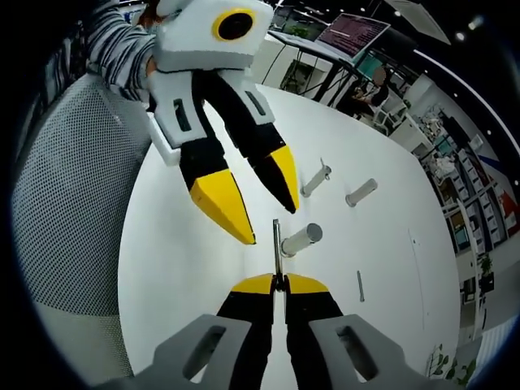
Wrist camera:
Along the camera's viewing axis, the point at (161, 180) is 19.6 cm out.
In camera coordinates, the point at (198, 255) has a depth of 17.1 cm.
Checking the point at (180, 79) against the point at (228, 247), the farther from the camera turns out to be the point at (228, 247).
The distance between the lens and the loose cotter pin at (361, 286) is 21.6 cm.
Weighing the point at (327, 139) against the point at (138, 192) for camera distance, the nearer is the point at (138, 192).
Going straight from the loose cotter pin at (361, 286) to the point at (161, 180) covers 33.1 cm.
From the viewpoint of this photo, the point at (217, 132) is 27.3 cm away.
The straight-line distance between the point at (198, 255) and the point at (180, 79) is 17.0 cm.
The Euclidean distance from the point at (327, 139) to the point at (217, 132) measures 25.4 cm.
